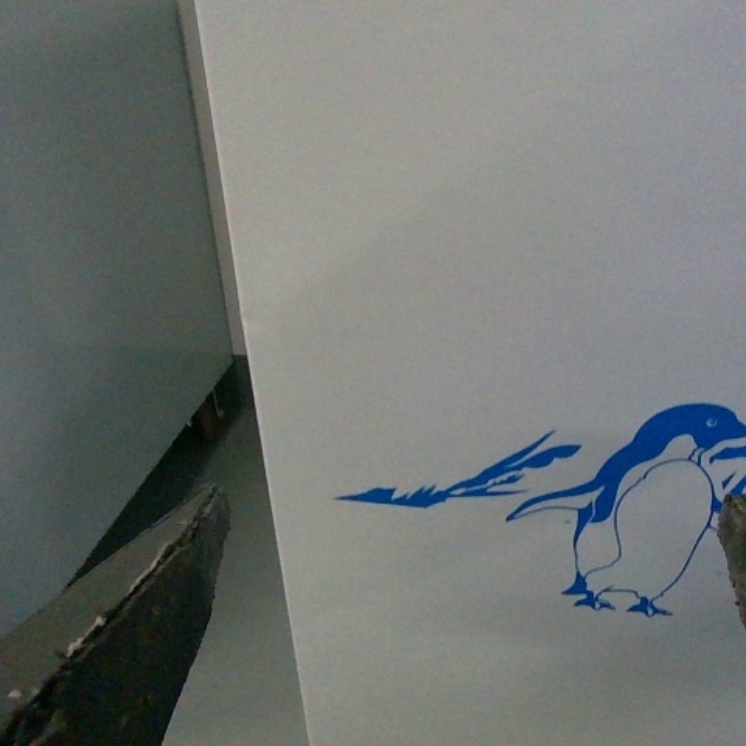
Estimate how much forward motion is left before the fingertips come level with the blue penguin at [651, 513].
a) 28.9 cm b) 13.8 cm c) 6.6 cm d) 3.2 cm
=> b)
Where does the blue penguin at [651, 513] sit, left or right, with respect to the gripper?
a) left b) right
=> b)
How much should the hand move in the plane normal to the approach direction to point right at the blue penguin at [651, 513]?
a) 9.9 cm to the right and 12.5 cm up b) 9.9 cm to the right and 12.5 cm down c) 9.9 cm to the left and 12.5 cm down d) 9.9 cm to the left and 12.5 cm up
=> b)
